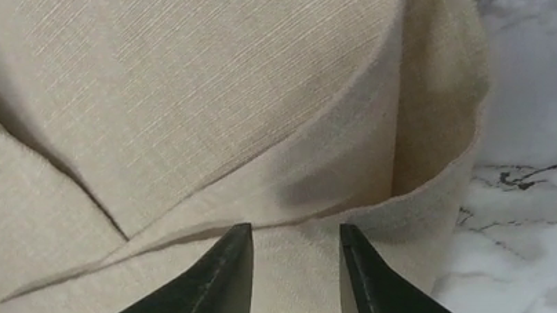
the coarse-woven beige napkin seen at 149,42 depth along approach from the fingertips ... 6.5 centimeters.
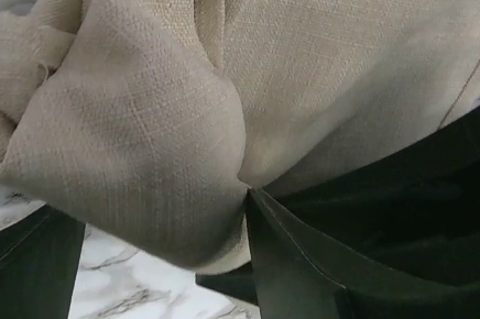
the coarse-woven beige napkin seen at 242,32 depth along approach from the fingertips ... 4.0 centimeters.
